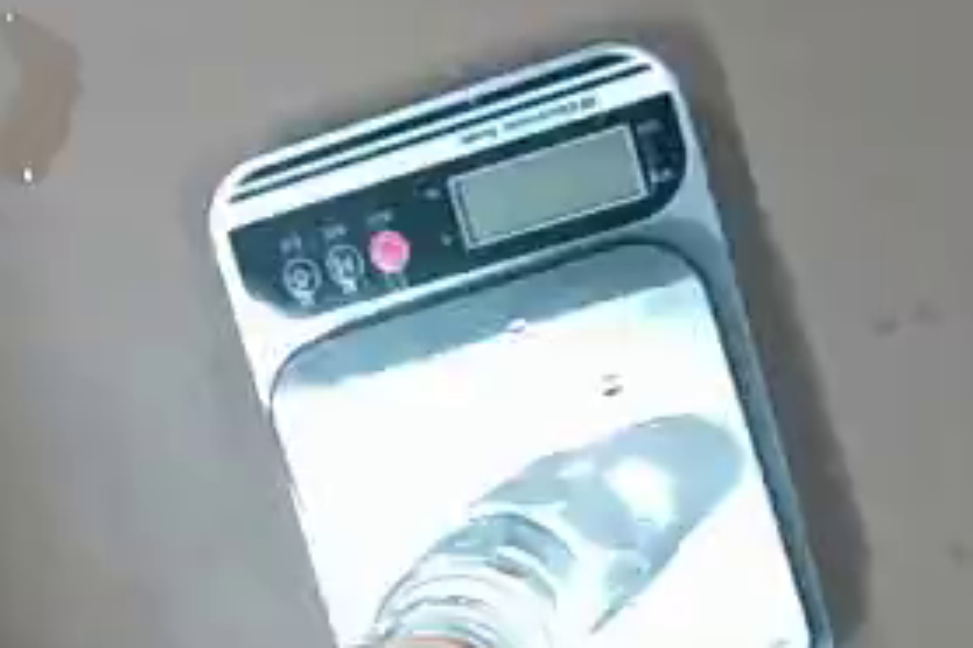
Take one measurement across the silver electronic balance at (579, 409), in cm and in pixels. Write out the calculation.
True size ≈ 14.0 cm
Endpoints: (296, 495), (751, 358)
Apparent size = √((751 - 296)² + (495 - 358)²) = 475 px
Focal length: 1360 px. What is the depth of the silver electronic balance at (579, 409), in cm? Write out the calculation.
Distance from the camera = focal length · true size / apparent size = 1360 · 14.0 / 475 = 40.1 cm
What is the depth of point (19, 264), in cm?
45.6
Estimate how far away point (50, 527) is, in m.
0.47
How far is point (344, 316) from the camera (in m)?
0.41
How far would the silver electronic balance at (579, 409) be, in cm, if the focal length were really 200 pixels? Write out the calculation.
Distance from the camera = focal length · true size / apparent size = 200 · 14.0 / 475 = 5.9 cm
